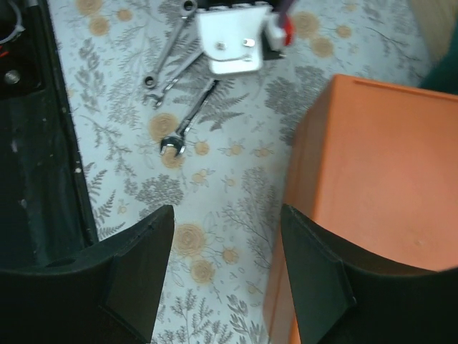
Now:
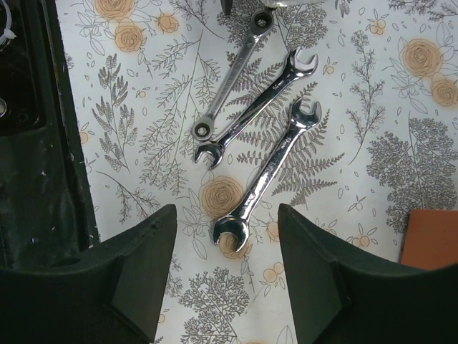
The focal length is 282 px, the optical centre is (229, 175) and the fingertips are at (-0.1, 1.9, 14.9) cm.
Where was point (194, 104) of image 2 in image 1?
[143, 67]
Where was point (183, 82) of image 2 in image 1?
[136, 53]
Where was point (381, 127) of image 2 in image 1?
[274, 73]
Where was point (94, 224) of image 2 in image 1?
[77, 150]
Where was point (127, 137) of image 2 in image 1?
[99, 92]
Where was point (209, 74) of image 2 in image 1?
[153, 47]
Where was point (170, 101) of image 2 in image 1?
[127, 66]
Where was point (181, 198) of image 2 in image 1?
[136, 129]
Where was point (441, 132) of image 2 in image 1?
[319, 74]
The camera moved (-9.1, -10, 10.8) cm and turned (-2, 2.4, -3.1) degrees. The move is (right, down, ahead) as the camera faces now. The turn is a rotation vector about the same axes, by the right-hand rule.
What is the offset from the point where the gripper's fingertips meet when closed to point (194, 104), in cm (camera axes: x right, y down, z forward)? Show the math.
Same point in image 1: (143, 67)
Lens distortion: small
Without the rotation = (143, 67) rotated by (2, -2.4, 3.1) degrees = (135, 49)
Shift in x = 135 - 194 = -59 px
Pixels from centre = 135 - 229 = -94 px
Depth = (focal length * move right - pixels from centre * move ahead) / shift = (282 * (-9.1) - (-94) * 10.8) / (-59) = (-2566.2 - (-1015.2)) / (-59) = -1551 / (-59) = 26.3 cm
Right of the camera = (x - centre x) * depth / focal length = (194 - 229) * 26.3 / 282 = -3.3 cm
Down from the camera = (y - centre y) * depth / focal length = (104 - 175) * 26.3 / 282 = -6.6 cm
From the fingertips = (right, down, depth) - fingertips = (-3.3, -6.6, 26.3) - (-0.1, 1.9, 14.9) = (-3.2, -8.5, 11.4) cm
If I closed now, would that point be between the fingertips? no
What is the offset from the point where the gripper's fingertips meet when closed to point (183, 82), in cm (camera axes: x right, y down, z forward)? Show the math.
Same point in image 1: (136, 53)
Lens distortion: small
Without the rotation = (136, 53) rotated by (2, -2.4, 3.1) degrees = (128, 34)
Shift in x = 128 - 183 = -55 px
Pixels from centre = 128 - 229 = -101 px
Depth = (focal length * move right - pixels from centre * move ahead) / shift = (282 * (-9.1) - (-101) * 10.8) / (-55) = (-2566.2 - (-1090.8)) / (-55) = -1475.4 / (-55) = 26.8 cm
Right of the camera = (x - centre x) * depth / focal length = (183 - 229) * 26.8 / 282 = -4.4 cm
Down from the camera = (y - centre y) * depth / focal length = (82 - 175) * 26.8 / 282 = -8.8 cm
From the fingertips = (right, down, depth) - fingertips = (-4.4, -8.8, 26.8) - (-0.1, 1.9, 14.9) = (-4.3, -10.7, 11.9) cm
If I closed now, would that point be between the fingertips? no
